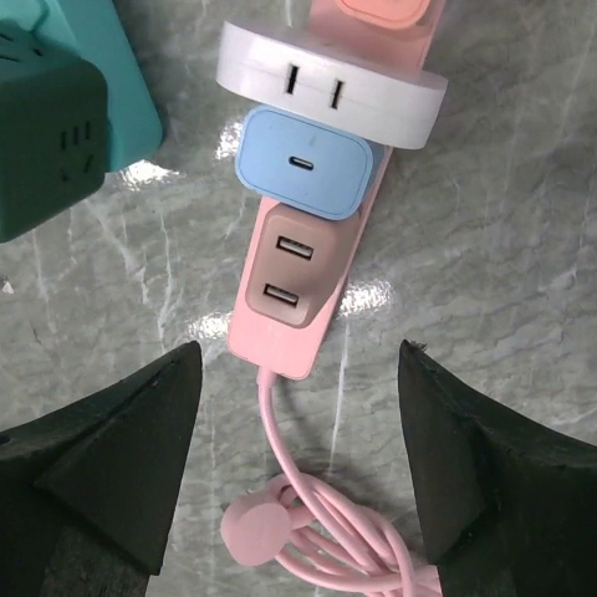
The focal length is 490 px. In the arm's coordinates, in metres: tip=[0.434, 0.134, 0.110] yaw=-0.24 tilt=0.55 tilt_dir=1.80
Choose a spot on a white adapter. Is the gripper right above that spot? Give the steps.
White adapter: pixel (281, 67)
Going straight down, the gripper lands at: (321, 319)
Gap right in the image: about -0.004 m
Gap up in the image: about 0.081 m
Image right, in the arm's axes = (cos(yaw), sin(yaw)) = (cos(-0.24), sin(-0.24)) = (0.971, -0.238)
Image up, in the arm's axes = (-sin(yaw), cos(yaw)) = (0.238, 0.971)
Move = gap right * image right + gap up * image up = -0.004 * (0.971, -0.238) + 0.081 * (0.238, 0.971) = (0.015, 0.080) m
New position = tip + move = (0.434, 0.134) + (0.015, 0.080) = (0.449, 0.214) m
Length of the move = sqrt(0.015^2 + 0.080^2) = 0.081 m
Lined up (within 0.02 m)? 0.081 >= 0.02, so no
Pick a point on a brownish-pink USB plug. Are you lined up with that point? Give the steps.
Brownish-pink USB plug: pixel (302, 254)
Going straight down, the gripper lands at: (321, 319)
Gap right in the image: about -0.004 m
Gap up in the image: about 0.026 m
Image right, in the arm's axes = (cos(yaw), sin(yaw)) = (cos(-0.24), sin(-0.24)) = (0.971, -0.238)
Image up, in the arm's axes = (-sin(yaw), cos(yaw)) = (0.238, 0.971)
Move = gap right * image right + gap up * image up = -0.004 * (0.971, -0.238) + 0.026 * (0.238, 0.971) = (0.002, 0.026) m
New position = tip + move = (0.434, 0.134) + (0.002, 0.026) = (0.436, 0.160) m
Length of the move = sqrt(0.002^2 + 0.026^2) = 0.026 m
Lined up (within 0.02 m)? 0.026 >= 0.02, so no
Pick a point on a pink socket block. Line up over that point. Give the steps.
Pink socket block: pixel (284, 348)
Going straight down, the gripper lands at: (321, 319)
Gap right in the image: about -0.028 m
Gap up in the image: about -0.036 m
Image right, in the arm's axes = (cos(yaw), sin(yaw)) = (cos(-0.24), sin(-0.24)) = (0.971, -0.238)
Image up, in the arm's axes = (-sin(yaw), cos(yaw)) = (0.238, 0.971)
Move = gap right * image right + gap up * image up = -0.028 * (0.971, -0.238) + (-0.036) * (0.238, 0.971) = (-0.036, -0.028) m
New position = tip + move = (0.434, 0.134) + (-0.036, -0.028) = (0.398, 0.106) m
Length of the move = sqrt((-0.036)^2 + (-0.028)^2) = 0.046 m
Lined up already (within 0.02 m)? 0.046 >= 0.02, so no
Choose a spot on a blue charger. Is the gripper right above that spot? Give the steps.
Blue charger: pixel (314, 167)
Going straight down, the gripper lands at: (321, 319)
Gap right in the image: about -0.001 m
Gap up in the image: about 0.053 m
Image right, in the arm's axes = (cos(yaw), sin(yaw)) = (cos(-0.24), sin(-0.24)) = (0.971, -0.238)
Image up, in the arm's axes = (-sin(yaw), cos(yaw)) = (0.238, 0.971)
Move = gap right * image right + gap up * image up = -0.001 * (0.971, -0.238) + 0.053 * (0.238, 0.971) = (0.012, 0.052) m
New position = tip + move = (0.434, 0.134) + (0.012, 0.052) = (0.446, 0.186) m
Length of the move = sqrt(0.012^2 + 0.052^2) = 0.053 m
Lined up (within 0.02 m)? 0.053 >= 0.02, so no
